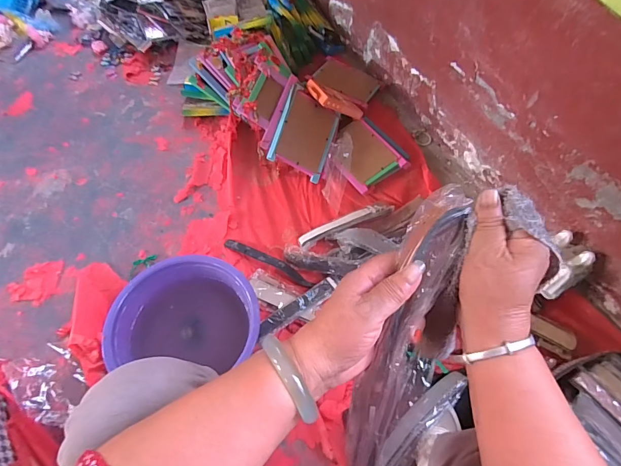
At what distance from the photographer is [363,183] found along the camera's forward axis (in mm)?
1016

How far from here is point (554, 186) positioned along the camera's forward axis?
0.83m

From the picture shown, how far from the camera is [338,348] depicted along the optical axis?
10.89 inches

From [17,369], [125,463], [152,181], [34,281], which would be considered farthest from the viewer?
[152,181]

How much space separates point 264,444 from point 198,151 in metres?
0.98

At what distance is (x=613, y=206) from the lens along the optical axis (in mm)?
729

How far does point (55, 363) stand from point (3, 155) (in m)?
0.67

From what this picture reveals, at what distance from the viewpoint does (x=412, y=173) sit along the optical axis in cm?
106.1

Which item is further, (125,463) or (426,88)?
(426,88)

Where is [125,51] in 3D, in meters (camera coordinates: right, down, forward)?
(-0.636, -0.623, 1.330)

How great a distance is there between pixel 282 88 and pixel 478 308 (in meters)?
0.90

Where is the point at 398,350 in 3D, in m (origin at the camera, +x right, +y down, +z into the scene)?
(0.072, 0.095, 0.298)

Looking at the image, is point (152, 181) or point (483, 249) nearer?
point (483, 249)

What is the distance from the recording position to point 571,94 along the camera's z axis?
2.330ft

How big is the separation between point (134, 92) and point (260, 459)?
1.27 m

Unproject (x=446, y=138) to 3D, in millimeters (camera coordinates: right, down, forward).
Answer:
(400, -276, 1086)

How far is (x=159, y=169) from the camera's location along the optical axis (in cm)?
107.8

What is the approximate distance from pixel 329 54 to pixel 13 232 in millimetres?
1076

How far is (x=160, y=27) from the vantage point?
1297 mm

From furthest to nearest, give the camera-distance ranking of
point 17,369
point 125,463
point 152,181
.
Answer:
point 152,181, point 17,369, point 125,463

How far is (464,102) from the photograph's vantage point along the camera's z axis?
3.150 ft

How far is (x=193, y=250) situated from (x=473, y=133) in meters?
0.79

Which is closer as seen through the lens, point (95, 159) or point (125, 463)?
point (125, 463)
